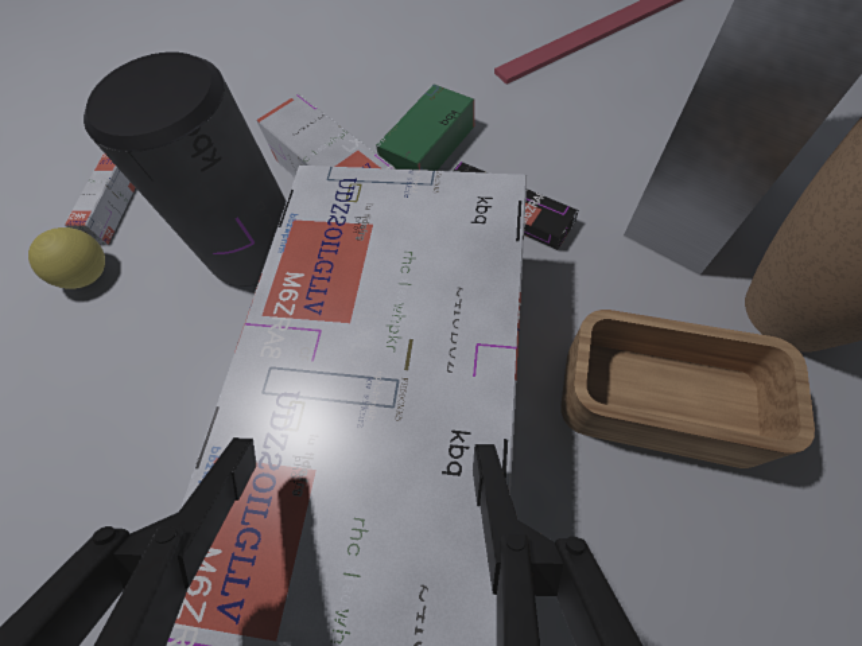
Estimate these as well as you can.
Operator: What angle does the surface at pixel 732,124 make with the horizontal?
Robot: about 90 degrees
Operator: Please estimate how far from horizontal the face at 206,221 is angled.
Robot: about 90 degrees
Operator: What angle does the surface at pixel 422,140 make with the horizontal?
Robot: about 0 degrees
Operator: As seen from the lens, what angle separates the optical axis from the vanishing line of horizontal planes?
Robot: about 63 degrees
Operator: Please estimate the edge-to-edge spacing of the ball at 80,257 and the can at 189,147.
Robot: about 6cm
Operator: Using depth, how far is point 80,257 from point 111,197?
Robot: about 6cm
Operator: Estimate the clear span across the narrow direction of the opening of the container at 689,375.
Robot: about 5cm
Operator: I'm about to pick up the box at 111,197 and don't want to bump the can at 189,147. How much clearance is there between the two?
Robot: about 8cm
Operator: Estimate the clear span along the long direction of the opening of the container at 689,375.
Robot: about 9cm
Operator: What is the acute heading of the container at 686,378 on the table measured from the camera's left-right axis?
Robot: about 14 degrees
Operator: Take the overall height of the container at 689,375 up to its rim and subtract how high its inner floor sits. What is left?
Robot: about 3cm
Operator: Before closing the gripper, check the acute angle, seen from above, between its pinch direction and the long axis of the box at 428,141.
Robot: about 57 degrees
